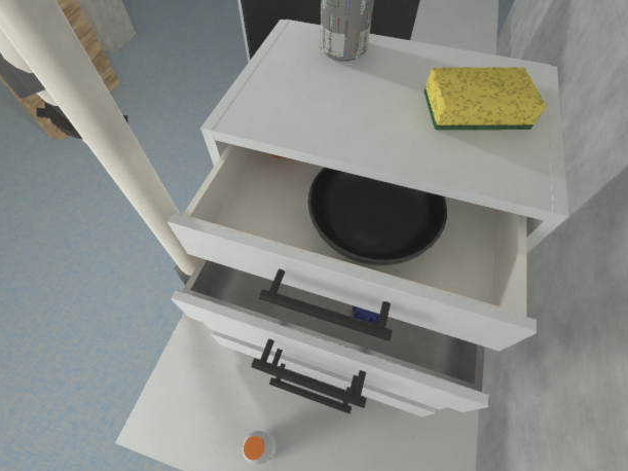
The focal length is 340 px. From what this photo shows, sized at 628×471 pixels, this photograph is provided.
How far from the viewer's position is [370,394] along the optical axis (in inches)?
20.09

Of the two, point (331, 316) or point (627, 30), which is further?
point (627, 30)

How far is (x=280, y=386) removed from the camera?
51.5 cm

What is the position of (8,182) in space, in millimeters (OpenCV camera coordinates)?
(-1568, -271, 1708)

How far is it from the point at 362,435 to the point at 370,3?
0.67 meters

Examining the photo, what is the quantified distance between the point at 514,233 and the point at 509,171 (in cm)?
6.6

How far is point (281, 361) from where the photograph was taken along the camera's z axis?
0.52 metres

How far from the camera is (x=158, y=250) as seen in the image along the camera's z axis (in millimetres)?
1505

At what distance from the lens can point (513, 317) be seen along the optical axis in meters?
0.29

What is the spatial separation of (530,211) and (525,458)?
1.598 ft

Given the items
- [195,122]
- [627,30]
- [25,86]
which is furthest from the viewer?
[195,122]

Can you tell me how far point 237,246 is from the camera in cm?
33.0

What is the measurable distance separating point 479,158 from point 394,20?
733 mm

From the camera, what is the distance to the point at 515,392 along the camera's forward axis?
2.146 feet

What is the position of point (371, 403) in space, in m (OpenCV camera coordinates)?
(0.107, 0.315, 0.628)

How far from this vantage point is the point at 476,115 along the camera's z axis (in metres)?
0.37

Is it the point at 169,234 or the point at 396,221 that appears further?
the point at 169,234
